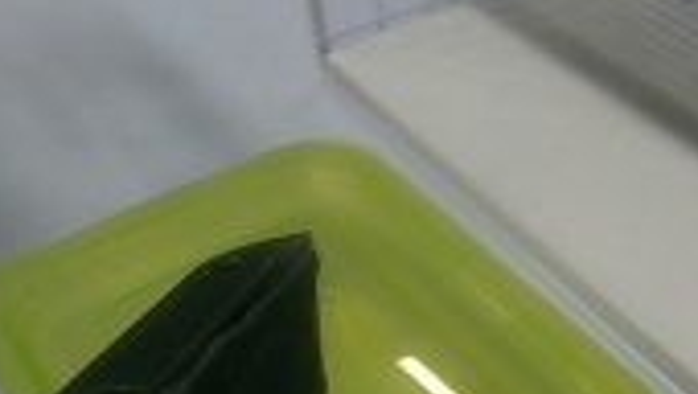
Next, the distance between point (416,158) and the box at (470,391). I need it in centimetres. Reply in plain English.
About 11.1 cm, straight-line.
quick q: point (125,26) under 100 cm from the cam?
yes
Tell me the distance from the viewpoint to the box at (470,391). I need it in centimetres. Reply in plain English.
It's 25.6 cm away.
